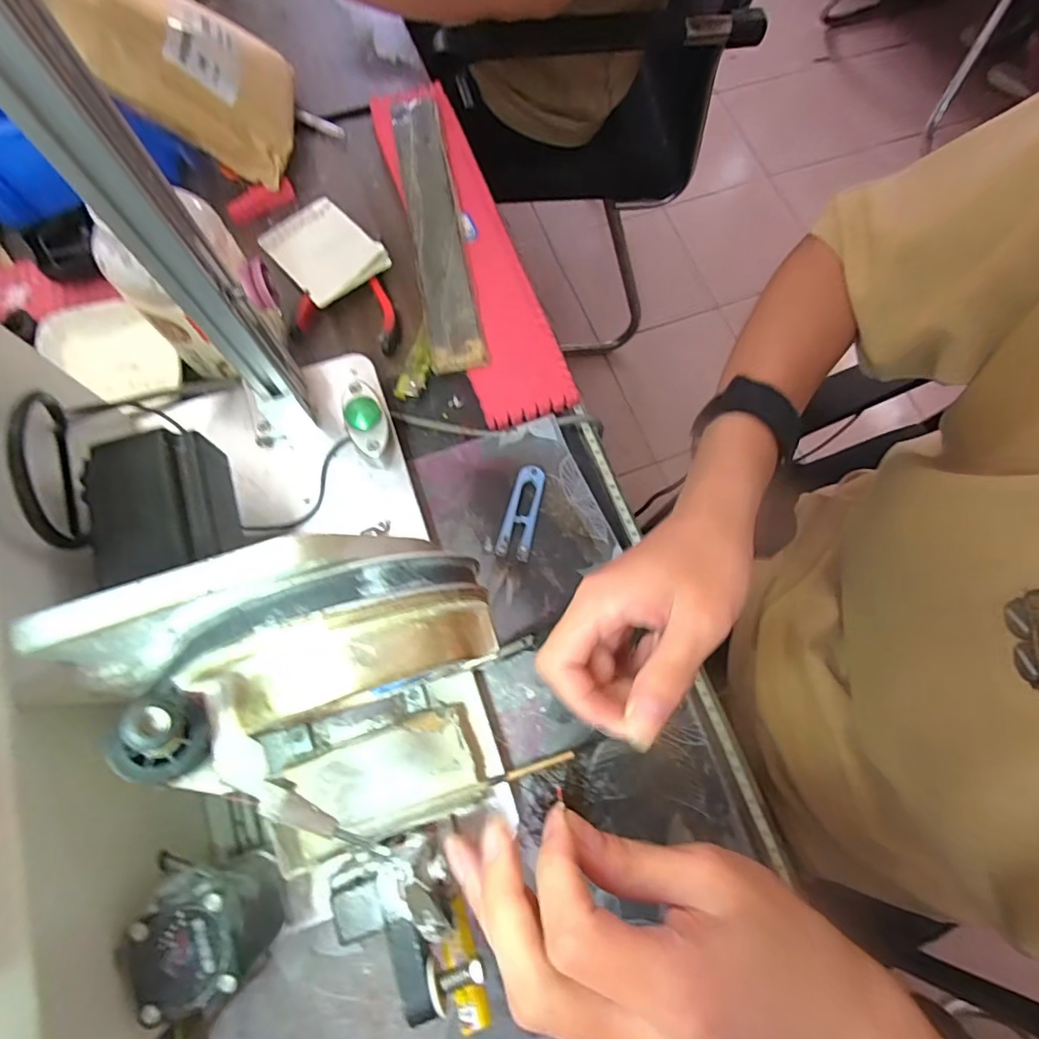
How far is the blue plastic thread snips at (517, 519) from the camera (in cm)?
39.8
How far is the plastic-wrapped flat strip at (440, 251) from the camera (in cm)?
45.1
